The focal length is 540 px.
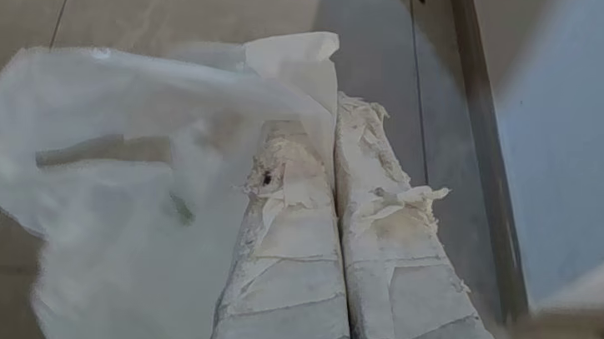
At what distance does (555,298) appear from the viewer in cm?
58.3

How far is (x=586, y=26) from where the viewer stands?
0.495 m

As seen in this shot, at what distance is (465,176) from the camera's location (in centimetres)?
77.2

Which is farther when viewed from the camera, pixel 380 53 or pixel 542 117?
pixel 380 53

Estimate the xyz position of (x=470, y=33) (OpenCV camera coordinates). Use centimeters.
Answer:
(25.4, -20.6, 81.7)

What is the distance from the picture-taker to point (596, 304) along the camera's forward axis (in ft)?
1.979

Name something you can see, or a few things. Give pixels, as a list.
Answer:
- trash bag [118,208]

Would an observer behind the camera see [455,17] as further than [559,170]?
Yes

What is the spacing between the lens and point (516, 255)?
658 millimetres

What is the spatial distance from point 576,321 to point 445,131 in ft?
0.998

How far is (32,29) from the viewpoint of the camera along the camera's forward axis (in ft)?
2.975

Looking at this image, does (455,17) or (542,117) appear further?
(455,17)

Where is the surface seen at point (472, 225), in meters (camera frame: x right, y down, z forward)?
(0.229, 0.075, 0.741)

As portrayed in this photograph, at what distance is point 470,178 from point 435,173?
49mm

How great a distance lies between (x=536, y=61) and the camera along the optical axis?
0.607m

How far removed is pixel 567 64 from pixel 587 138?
0.275 feet

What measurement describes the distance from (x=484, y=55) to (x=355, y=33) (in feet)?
0.709

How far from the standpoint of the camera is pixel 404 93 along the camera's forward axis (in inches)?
32.93
